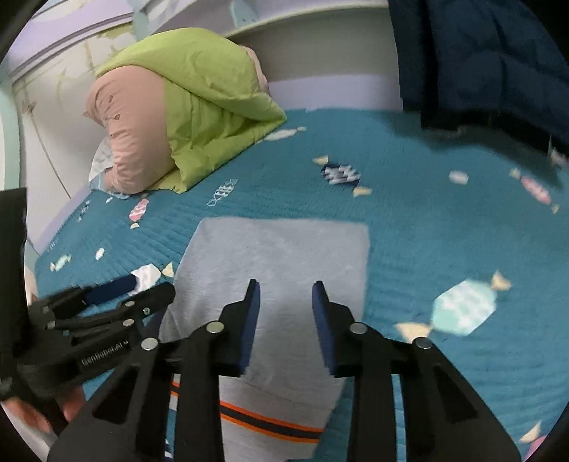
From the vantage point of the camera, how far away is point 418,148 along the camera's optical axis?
1.439 feet

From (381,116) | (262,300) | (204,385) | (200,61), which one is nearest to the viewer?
(204,385)

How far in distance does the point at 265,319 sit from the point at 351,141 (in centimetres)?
49.0

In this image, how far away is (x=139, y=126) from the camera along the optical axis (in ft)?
1.35

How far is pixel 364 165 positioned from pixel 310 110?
47.8 cm

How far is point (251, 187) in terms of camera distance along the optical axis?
18.35 inches

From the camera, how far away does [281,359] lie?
0.17 metres

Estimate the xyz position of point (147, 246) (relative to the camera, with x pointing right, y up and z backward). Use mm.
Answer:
(-293, -33, -409)

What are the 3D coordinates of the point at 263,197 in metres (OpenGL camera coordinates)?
(-0.040, 0.064, -0.425)

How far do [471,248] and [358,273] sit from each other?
7.58 inches

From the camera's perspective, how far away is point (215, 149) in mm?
557

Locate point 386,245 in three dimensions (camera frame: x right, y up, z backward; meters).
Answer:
(0.140, -0.020, -0.281)

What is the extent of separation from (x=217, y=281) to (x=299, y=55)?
84.2cm

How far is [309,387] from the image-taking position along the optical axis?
0.504 ft

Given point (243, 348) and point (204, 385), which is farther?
point (243, 348)

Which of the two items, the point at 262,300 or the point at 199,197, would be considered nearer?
the point at 262,300

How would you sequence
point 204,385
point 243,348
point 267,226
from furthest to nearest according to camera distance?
point 267,226
point 243,348
point 204,385

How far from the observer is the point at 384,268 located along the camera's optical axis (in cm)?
25.8

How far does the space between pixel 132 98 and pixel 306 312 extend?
0.61 m

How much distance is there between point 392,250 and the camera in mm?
273

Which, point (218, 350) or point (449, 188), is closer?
point (218, 350)

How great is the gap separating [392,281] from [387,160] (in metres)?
0.30

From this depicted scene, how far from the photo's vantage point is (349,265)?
8.81 inches
